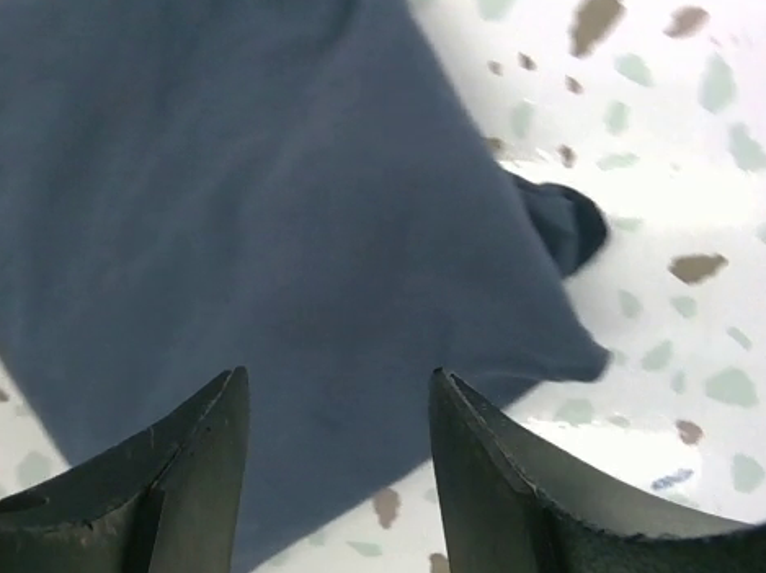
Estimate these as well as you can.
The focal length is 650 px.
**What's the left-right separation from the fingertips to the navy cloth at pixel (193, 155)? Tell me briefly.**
Something like 6.0 cm left.

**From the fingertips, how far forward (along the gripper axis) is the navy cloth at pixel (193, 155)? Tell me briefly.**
13.3 cm ahead.

